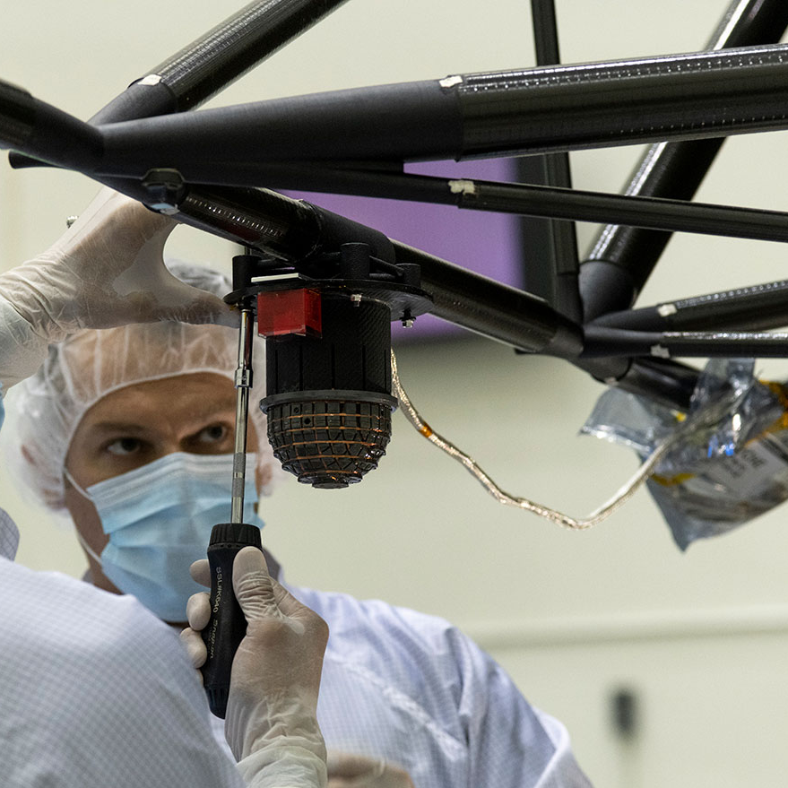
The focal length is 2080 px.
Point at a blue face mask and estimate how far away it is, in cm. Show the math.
Position in the image: (164, 525)
Edges: (124, 592), (207, 454)
Span in the image = sqrt((207 - 124)^2 + (592 - 454)^2) = 161 px
Real span: about 13.9 cm
Distance from the camera = focal length * real span / span in the image = 2080 * 13.9 / 161 = 179.6 cm
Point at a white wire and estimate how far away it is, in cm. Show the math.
Position in the image: (527, 503)
Edges: (403, 414), (636, 491)
Span in the image = sqrt((636 - 403)^2 + (491 - 414)^2) = 245 px
Real span: about 18.5 cm
Distance from the camera = focal length * real span / span in the image = 2080 * 18.5 / 245 = 157.1 cm
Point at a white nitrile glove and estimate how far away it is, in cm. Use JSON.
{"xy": [88, 286], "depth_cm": 147.9}
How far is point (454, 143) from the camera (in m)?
1.065
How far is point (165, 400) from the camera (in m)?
1.835
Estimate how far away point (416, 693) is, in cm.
184.4
